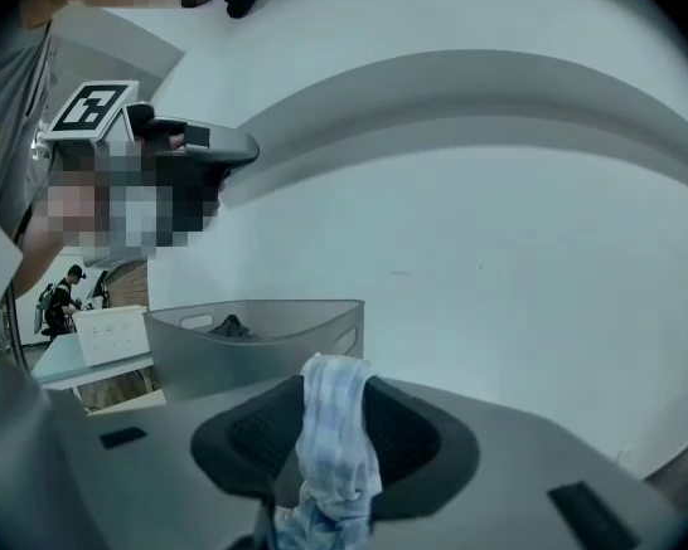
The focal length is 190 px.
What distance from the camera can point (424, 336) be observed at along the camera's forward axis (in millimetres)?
402

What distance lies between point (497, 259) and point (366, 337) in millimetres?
345

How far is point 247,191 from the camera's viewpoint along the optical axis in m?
0.598

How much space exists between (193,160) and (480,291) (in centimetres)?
49.5

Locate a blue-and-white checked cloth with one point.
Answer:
[335, 446]

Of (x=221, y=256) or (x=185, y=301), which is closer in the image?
(x=185, y=301)

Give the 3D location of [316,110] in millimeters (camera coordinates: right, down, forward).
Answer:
(-66, -435, 414)

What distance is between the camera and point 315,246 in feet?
1.632

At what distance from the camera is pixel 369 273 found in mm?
445

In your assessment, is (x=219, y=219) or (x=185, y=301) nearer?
(x=185, y=301)

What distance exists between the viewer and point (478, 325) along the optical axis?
356mm

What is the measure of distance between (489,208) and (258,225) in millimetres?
626

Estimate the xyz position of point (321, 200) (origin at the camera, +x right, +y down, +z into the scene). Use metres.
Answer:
(-0.058, -0.199, 0.491)

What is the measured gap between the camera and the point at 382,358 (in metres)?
0.438

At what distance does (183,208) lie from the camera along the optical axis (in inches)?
5.63

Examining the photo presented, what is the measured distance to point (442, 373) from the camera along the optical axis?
1.261 ft

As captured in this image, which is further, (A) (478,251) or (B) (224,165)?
(A) (478,251)

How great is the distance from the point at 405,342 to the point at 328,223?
1.152 feet
